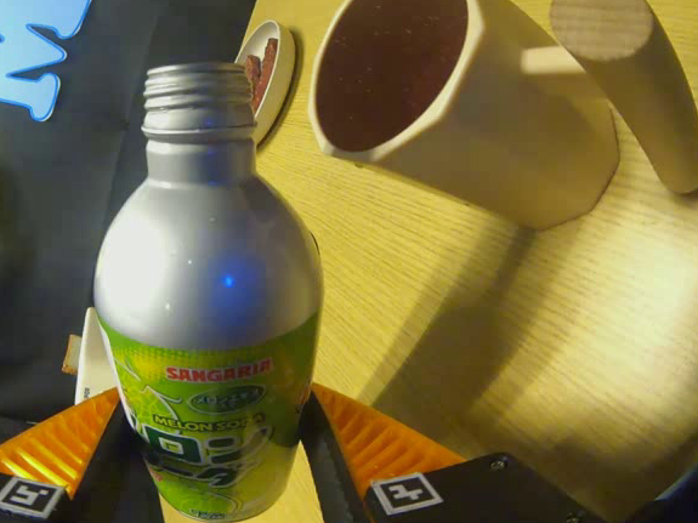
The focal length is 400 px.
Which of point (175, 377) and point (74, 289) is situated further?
point (74, 289)

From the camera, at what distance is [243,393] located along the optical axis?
0.303 feet

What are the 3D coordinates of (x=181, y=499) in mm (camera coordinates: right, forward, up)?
(-54, 117, -107)

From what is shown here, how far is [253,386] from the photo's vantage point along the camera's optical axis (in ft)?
0.305

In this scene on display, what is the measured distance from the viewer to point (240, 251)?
0.273 ft

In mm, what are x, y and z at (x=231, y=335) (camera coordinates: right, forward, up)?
(-25, 83, -19)

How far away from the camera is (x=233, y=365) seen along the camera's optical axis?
8.6 centimetres

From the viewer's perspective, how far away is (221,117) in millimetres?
78

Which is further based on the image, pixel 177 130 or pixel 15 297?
pixel 15 297

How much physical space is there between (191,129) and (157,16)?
2.461ft

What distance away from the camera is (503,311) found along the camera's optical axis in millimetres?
179

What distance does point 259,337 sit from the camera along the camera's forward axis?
0.087 meters

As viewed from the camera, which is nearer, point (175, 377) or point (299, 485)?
point (175, 377)

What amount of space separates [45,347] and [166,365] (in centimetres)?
83.9

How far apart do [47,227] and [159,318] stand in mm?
725

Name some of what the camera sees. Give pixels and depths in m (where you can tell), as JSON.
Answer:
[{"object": "round wooden handle", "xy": [626, 75]}, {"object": "cream cup", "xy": [463, 92]}, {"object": "wooden table", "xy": [584, 329]}, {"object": "small white dish", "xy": [270, 75]}, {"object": "silver metal bottle", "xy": [208, 268], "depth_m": 0.079}]

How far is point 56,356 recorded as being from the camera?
668 mm

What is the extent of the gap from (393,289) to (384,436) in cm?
13.4
